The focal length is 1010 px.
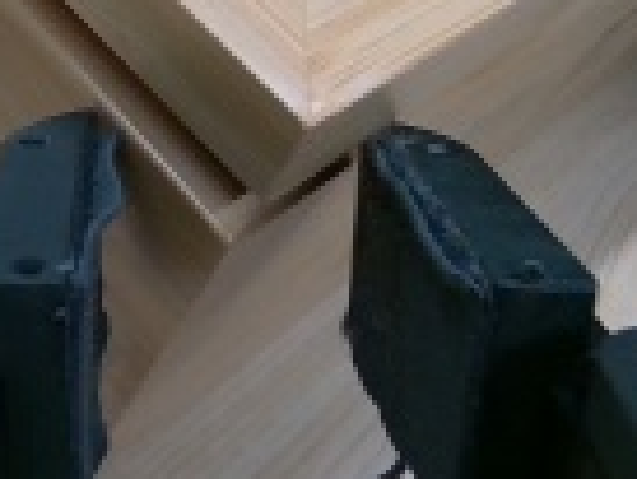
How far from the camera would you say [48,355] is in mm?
72

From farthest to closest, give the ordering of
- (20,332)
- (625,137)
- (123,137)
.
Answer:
(625,137), (123,137), (20,332)

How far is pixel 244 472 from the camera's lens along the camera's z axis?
6.55 inches

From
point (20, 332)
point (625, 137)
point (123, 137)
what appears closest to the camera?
point (20, 332)

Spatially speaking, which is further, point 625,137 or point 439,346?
point 625,137

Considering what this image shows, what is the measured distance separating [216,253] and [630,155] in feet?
0.58

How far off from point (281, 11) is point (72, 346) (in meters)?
0.04

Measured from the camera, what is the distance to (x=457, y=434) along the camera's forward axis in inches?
3.19

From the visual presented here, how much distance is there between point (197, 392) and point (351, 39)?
0.09 meters

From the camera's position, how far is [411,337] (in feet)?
0.29

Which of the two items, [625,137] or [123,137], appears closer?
[123,137]

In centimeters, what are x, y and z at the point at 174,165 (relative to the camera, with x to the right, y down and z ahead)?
(-1.3, -0.7, 9.1)

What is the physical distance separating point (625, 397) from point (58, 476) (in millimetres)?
40

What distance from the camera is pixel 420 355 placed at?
0.286ft

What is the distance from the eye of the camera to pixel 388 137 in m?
0.10

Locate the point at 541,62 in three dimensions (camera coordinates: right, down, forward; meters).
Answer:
(0.032, -0.026, 0.156)

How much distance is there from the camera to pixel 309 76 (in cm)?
8.6

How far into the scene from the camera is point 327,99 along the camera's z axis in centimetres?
8.5

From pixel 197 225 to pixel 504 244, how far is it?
27 millimetres

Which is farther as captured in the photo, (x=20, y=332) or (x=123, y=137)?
(x=123, y=137)

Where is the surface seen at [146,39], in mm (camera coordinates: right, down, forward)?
(-15, -18, 89)

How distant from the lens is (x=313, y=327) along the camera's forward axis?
0.19 m

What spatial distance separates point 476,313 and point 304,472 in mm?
101
